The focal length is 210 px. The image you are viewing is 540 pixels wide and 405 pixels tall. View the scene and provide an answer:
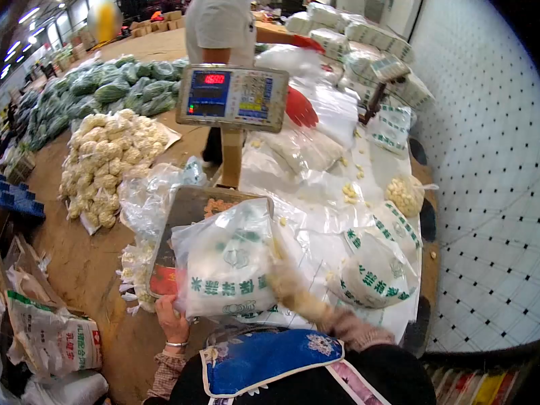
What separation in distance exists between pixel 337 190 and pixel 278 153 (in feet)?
0.855

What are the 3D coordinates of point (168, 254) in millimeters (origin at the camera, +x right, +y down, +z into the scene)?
(-259, 131, 476)

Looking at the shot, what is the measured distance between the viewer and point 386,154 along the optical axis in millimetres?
868

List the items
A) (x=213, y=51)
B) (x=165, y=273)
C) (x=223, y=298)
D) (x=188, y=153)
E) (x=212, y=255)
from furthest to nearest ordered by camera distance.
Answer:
(x=188, y=153), (x=213, y=51), (x=165, y=273), (x=212, y=255), (x=223, y=298)

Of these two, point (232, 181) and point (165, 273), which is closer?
point (165, 273)

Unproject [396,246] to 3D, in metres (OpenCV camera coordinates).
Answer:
(0.325, 0.107, 0.452)

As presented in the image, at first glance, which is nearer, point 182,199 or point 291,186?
point 182,199

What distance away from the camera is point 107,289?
38.76 inches

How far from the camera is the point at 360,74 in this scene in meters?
1.013

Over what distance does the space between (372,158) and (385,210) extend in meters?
0.292

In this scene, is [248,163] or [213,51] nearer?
[213,51]

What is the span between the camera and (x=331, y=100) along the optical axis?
2.903 feet

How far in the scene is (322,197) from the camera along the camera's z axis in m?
0.704

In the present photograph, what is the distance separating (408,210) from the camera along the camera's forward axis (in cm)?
68.1

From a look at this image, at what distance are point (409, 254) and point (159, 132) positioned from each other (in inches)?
79.57

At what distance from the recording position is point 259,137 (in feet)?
2.759

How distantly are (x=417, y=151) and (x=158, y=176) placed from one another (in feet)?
4.935

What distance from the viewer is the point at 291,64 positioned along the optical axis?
879mm

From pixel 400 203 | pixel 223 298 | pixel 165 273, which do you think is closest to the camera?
pixel 223 298

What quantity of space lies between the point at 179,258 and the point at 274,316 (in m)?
0.299

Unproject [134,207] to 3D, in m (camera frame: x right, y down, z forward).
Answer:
(-0.685, 0.018, 0.893)

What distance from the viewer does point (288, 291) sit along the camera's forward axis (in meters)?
0.389

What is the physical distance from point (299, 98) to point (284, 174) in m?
0.271
